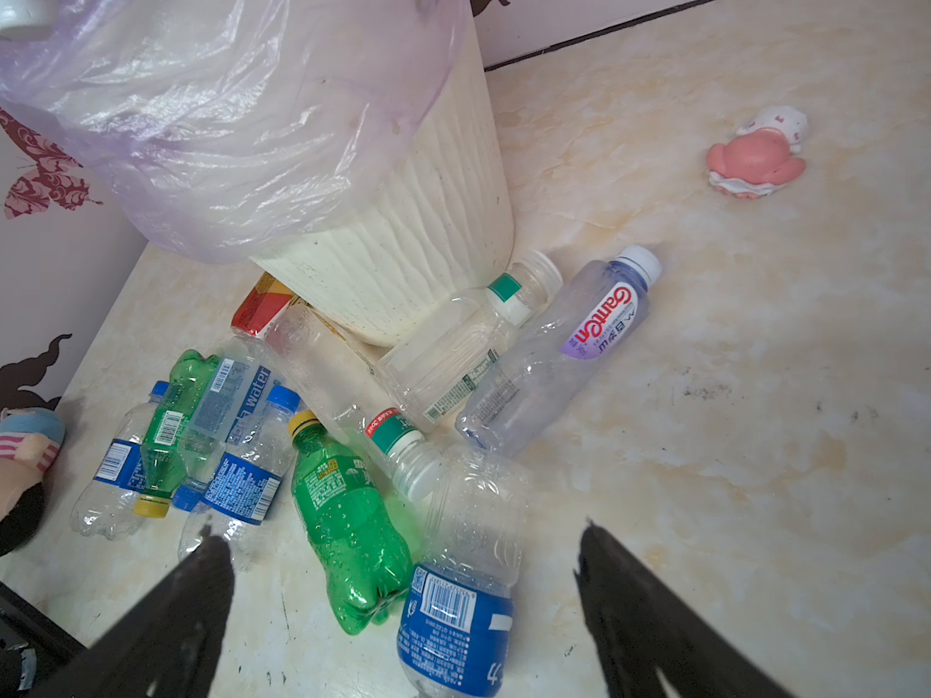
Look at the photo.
Query: If the gripper must move away from the small pink toy seen at (751,164), should it shift right or left in this view?
Result: left
Query: In the camera image, if the gripper moves a little to the right, is it moving toward or away from the small pink toy seen at (751,164)?
Result: toward
